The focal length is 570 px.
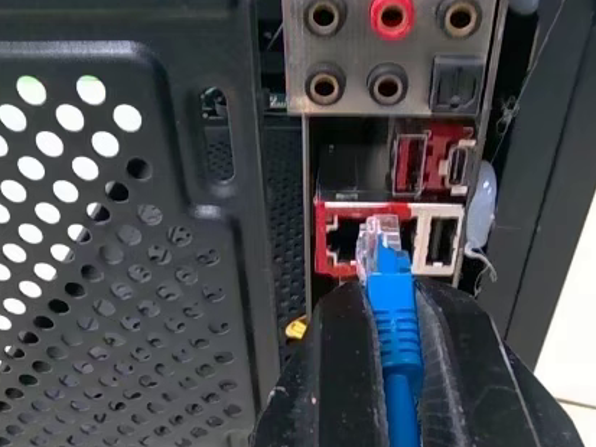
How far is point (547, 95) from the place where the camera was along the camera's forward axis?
107 millimetres

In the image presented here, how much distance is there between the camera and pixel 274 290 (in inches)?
5.31

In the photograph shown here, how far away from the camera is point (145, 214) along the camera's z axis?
0.401 feet

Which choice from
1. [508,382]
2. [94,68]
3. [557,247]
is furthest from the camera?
[557,247]

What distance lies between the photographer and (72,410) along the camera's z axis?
159 mm

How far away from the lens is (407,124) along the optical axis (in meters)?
0.113

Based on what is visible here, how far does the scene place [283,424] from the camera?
65mm

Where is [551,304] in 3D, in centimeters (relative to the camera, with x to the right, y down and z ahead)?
(6.3, 2.0, 13.6)

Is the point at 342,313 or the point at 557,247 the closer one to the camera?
the point at 342,313

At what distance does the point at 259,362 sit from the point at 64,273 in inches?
2.05

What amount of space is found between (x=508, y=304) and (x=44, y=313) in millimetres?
112

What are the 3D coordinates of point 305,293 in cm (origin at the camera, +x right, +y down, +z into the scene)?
(0.2, 1.7, 13.7)

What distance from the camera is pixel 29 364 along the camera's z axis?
5.88 inches

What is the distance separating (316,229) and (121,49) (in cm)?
5.3

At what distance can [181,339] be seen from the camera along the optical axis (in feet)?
0.464

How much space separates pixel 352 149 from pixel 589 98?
47mm

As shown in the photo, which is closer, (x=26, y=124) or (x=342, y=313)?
(x=342, y=313)
